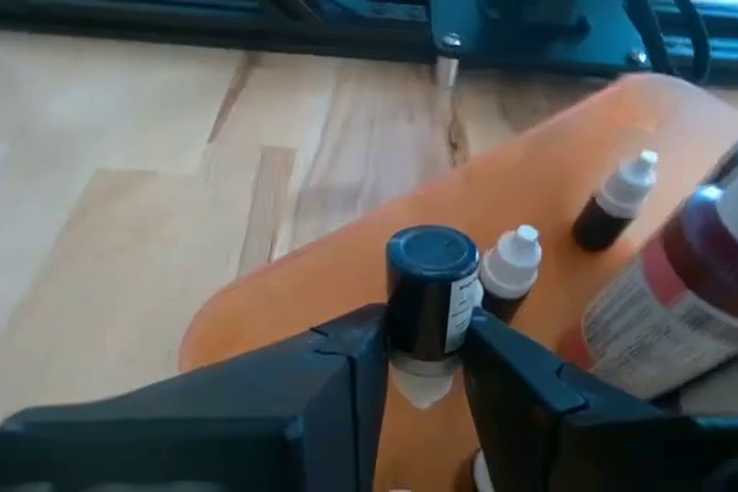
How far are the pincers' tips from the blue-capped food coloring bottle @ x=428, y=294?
2.6 cm
